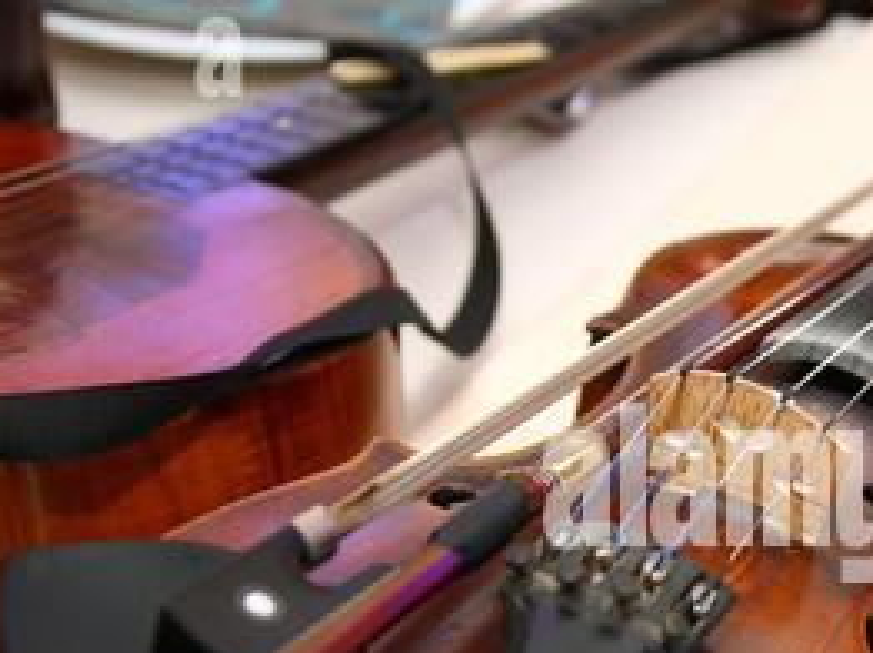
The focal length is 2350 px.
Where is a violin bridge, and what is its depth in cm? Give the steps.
Location: (744, 451)
Edge pixels: (651, 391), (831, 508)
Size in the image = √((831 - 651)² + (508 - 391)²) = 215 px
Real size ≈ 4.7 cm
Depth = focal length · real size / size in the image = 2350 · 4.7 / 215 = 51.4 cm
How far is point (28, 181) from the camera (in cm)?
60.4
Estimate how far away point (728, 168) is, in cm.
79.8
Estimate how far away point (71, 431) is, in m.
0.50
